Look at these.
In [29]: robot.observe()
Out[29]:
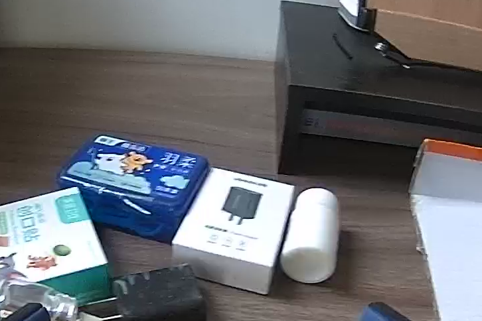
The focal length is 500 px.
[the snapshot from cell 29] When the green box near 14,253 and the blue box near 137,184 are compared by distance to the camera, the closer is the green box.
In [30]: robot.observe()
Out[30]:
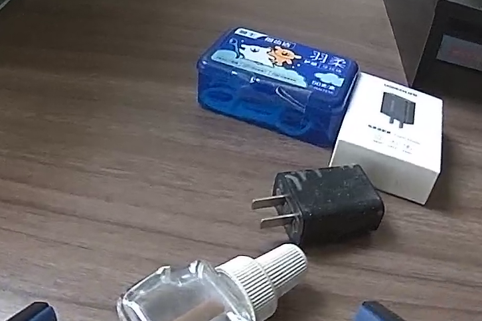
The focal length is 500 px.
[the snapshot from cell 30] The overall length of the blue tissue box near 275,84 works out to 0.088 m.
